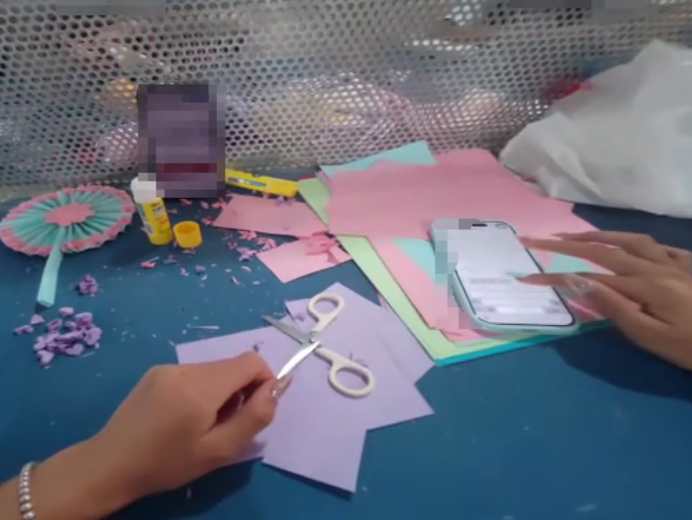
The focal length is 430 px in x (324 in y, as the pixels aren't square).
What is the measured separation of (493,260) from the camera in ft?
1.350

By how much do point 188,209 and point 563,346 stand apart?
371 millimetres

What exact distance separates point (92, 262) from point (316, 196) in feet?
0.844

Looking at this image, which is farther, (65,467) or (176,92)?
(176,92)

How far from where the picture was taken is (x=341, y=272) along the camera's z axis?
40.6 cm

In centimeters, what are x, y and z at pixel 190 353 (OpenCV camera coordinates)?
(-11.7, 9.3, 31.9)

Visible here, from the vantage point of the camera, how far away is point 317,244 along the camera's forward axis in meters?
0.430

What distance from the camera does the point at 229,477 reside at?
26.2 cm

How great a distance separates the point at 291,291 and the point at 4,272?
0.277m

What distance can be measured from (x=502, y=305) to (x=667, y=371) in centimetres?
10.9

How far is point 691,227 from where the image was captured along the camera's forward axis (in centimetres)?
50.9

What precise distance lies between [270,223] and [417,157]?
23.2cm

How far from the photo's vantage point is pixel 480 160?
577mm

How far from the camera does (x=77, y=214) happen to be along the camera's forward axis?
1.357 ft

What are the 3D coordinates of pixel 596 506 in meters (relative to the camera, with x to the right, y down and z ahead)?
(0.126, 0.171, 0.288)

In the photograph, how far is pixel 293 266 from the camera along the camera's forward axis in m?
0.405

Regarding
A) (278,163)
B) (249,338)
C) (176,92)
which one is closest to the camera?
(249,338)

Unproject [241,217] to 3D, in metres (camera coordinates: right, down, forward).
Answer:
(-0.112, -0.060, 0.453)

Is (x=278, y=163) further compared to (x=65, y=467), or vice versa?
(x=278, y=163)

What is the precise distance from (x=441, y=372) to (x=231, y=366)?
15.9 cm

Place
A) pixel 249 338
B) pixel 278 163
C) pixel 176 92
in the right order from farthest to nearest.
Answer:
pixel 278 163 > pixel 176 92 > pixel 249 338

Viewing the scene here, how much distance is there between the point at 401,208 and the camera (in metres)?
0.482
